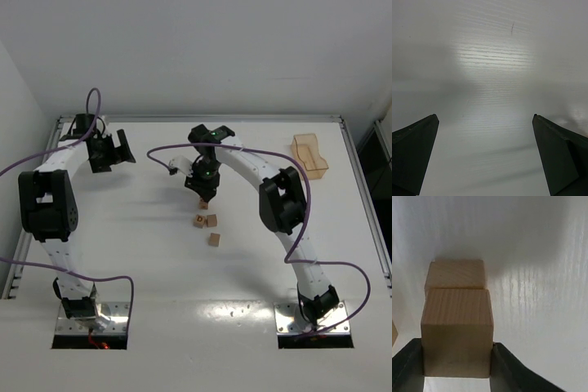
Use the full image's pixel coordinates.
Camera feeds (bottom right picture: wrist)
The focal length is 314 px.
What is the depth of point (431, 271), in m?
0.164
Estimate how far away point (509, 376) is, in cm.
9.6
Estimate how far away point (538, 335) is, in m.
0.194
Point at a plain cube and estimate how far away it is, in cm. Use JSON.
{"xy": [455, 332], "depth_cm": 12.9}
